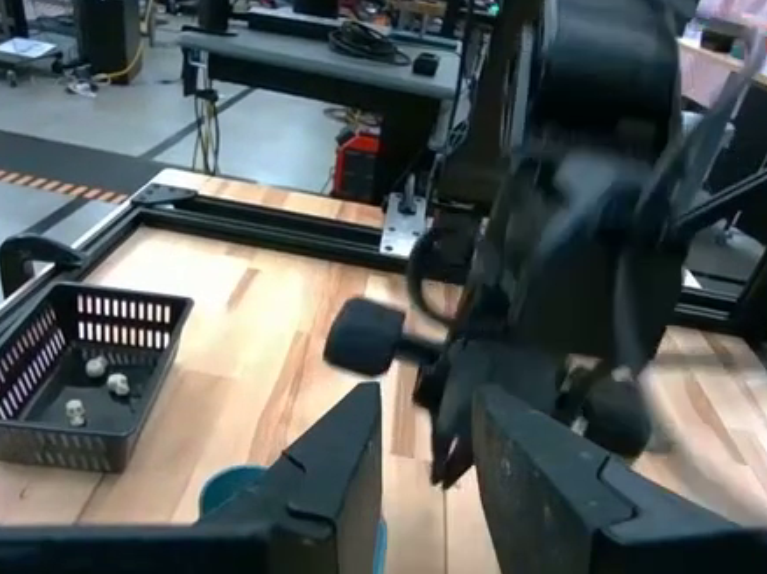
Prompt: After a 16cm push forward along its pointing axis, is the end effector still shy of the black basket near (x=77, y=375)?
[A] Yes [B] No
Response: A

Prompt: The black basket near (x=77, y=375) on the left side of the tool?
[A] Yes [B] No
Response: A

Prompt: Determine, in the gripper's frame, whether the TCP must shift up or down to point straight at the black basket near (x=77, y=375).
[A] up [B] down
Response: B

